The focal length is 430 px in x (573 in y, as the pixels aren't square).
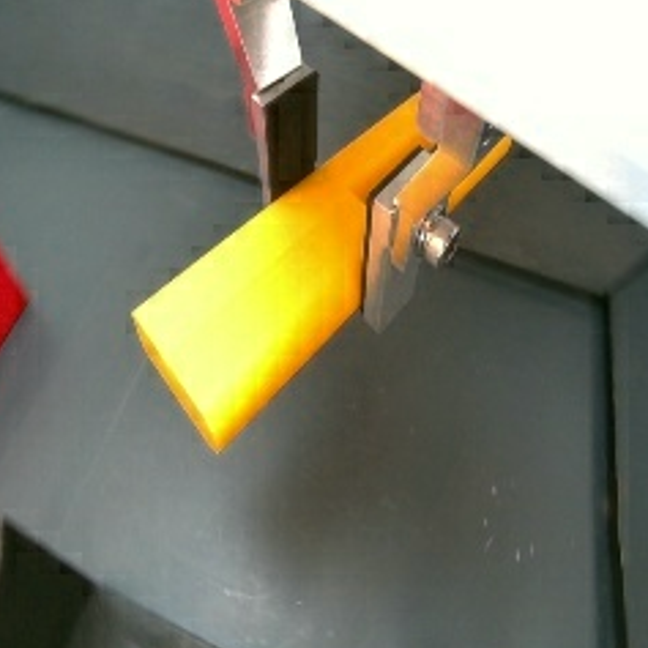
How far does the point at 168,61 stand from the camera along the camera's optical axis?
0.303 meters

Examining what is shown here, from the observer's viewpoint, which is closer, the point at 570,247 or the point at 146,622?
the point at 146,622

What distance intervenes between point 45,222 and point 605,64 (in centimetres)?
32.6

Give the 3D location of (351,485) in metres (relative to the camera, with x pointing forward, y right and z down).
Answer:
(0.213, 0.014, 0.061)

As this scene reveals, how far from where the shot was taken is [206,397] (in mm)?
106

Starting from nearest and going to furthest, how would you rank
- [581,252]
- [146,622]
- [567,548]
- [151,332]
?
[151,332]
[146,622]
[567,548]
[581,252]

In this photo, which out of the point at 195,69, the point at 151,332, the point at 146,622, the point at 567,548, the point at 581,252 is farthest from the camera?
the point at 195,69

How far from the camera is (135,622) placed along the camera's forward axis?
17.5cm

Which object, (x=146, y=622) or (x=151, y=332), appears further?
(x=146, y=622)

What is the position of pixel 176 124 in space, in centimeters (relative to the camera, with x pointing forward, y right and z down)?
(30.9, -10.8, -10.9)

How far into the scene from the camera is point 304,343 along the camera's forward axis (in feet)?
0.399

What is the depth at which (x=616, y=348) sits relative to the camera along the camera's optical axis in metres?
0.241

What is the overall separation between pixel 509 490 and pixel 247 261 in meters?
0.164

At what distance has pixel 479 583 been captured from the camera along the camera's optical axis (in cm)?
19.4

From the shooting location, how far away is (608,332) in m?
0.259

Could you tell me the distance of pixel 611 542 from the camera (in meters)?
0.204

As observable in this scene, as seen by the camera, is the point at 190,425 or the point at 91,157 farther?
the point at 91,157

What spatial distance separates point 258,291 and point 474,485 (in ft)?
0.487

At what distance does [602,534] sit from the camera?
0.676ft

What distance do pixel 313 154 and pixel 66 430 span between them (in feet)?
0.571

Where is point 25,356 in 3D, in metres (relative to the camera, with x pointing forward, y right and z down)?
(0.239, -0.171, 0.014)

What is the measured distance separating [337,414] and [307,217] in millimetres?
112

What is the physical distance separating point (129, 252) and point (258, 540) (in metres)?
0.166
